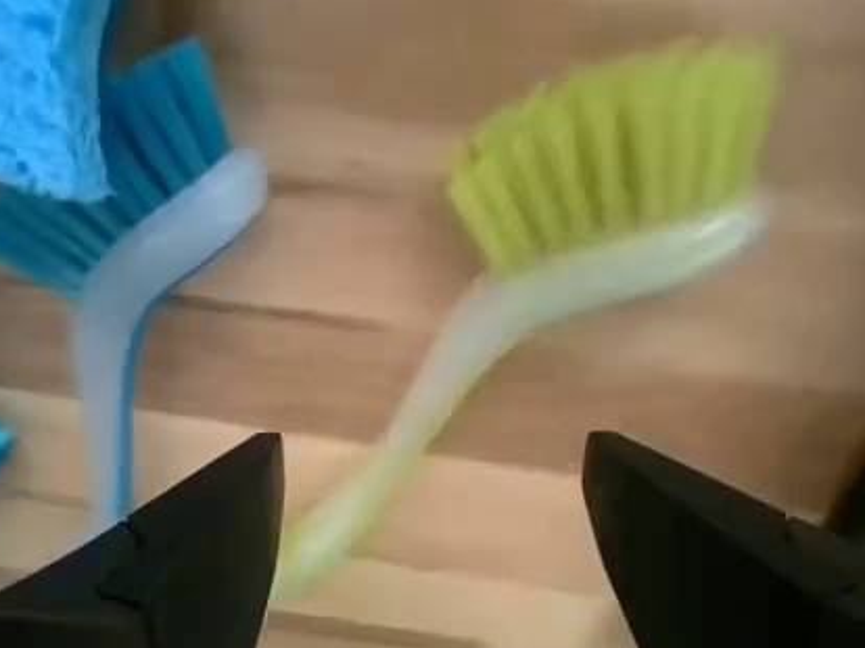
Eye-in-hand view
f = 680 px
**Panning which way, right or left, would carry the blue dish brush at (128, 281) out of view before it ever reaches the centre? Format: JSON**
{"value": "right"}

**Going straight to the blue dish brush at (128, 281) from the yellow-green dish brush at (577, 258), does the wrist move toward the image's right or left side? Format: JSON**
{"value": "left"}

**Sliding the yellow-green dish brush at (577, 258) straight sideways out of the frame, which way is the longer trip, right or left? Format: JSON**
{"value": "left"}

